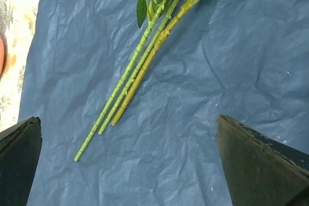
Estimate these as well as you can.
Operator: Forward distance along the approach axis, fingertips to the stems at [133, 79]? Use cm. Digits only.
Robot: 13.5
